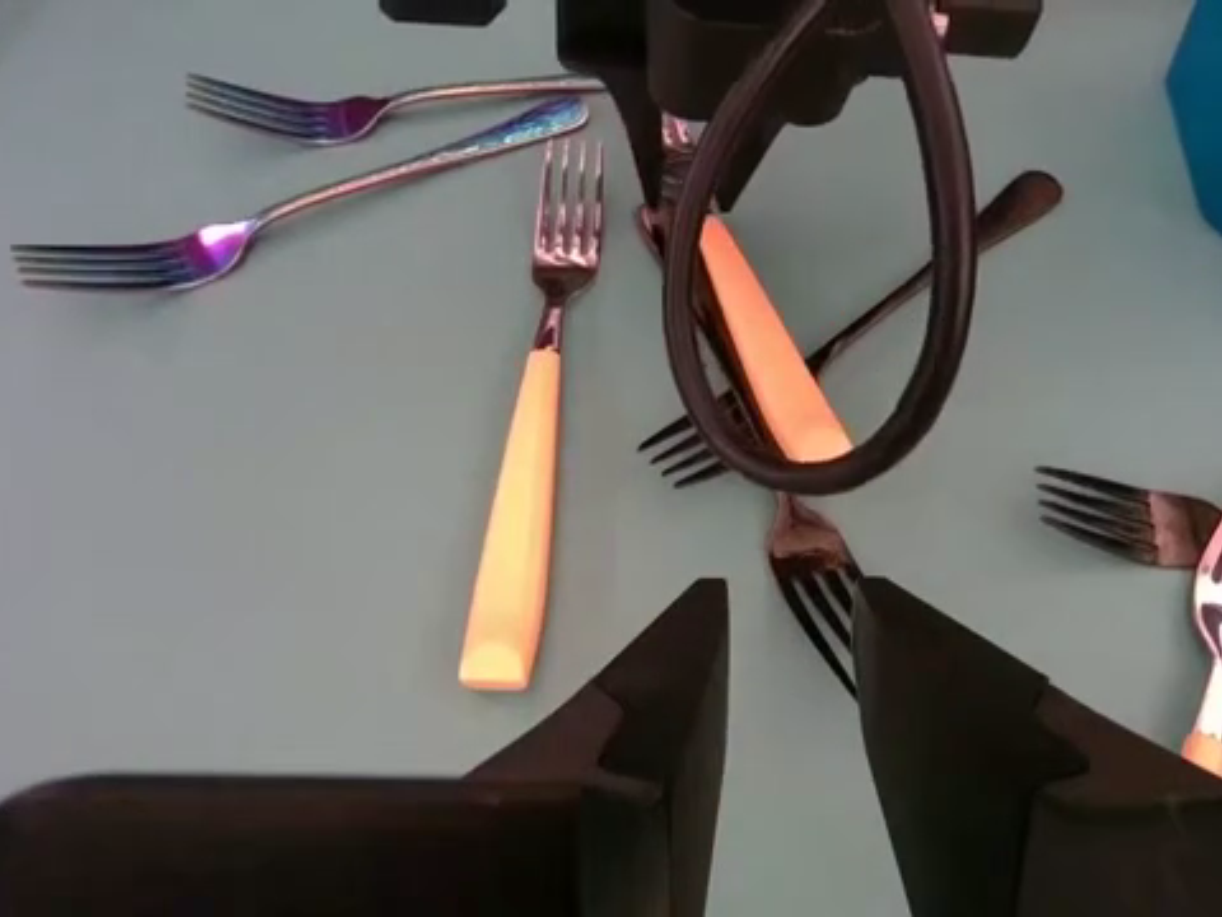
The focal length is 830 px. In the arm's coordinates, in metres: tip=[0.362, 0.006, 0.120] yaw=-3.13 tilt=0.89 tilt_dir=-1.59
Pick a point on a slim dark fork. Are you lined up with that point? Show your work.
Slim dark fork: pixel (1034, 192)
Where the gripper would land if it went straight down: (731, 782)
Offset right in the picture ~ 0.123 m
Offset up in the picture ~ 0.219 m
Picture right, in the arm's axes = (cos(yaw), sin(yaw)) = (cos(-3.13), sin(-3.13)) = (-1.000, -0.012)
Picture up, in the arm's axes = (-sin(yaw), cos(yaw)) = (0.012, -1.000)
Move = offset right * picture right + offset up * picture up = 0.123 * (-1.000, -0.012) + 0.219 * (0.012, -1.000) = (-0.120, -0.220) m
Goal = tip + move = (0.362, 0.006) + (-0.120, -0.220) = (0.242, -0.214) m
Length of the move = sqrt((-0.120)**2 + (-0.220)**2) = 0.251 m
Lined up (within 0.02 m)? 0.251 >= 0.02, so no
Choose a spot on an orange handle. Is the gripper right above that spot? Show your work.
Orange handle: pixel (512, 571)
Where the gripper would land if it went straight down: (731, 782)
Offset right in the picture ~ -0.061 m
Offset up in the picture ~ 0.054 m
Picture right, in the arm's axes = (cos(yaw), sin(yaw)) = (cos(-3.13), sin(-3.13)) = (-1.000, -0.012)
Picture up, in the arm's axes = (-sin(yaw), cos(yaw)) = (0.012, -1.000)
Move = offset right * picture right + offset up * picture up = -0.061 * (-1.000, -0.012) + 0.054 * (0.012, -1.000) = (0.062, -0.053) m
Goal = tip + move = (0.362, 0.006) + (0.062, -0.053) = (0.424, -0.047) m
Length of the move = sqrt(0.062**2 + (-0.053)**2) = 0.082 m
Lined up (within 0.02 m)? 0.082 >= 0.02, so no
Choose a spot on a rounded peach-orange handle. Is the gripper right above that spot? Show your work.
Rounded peach-orange handle: pixel (1207, 742)
Where the gripper would land if it went straight down: (731, 782)
Offset right in the picture ~ 0.127 m
Offset up in the picture ~ 0.009 m
Picture right, in the arm's axes = (cos(yaw), sin(yaw)) = (cos(-3.13), sin(-3.13)) = (-1.000, -0.012)
Picture up, in the arm's axes = (-sin(yaw), cos(yaw)) = (0.012, -1.000)
Move = offset right * picture right + offset up * picture up = 0.127 * (-1.000, -0.012) + 0.009 * (0.012, -1.000) = (-0.127, -0.011) m
Goal = tip + move = (0.362, 0.006) + (-0.127, -0.011) = (0.235, -0.005) m
Length of the move = sqrt((-0.127)**2 + (-0.011)**2) = 0.127 m
Lined up (within 0.02 m)? 0.127 >= 0.02, so no
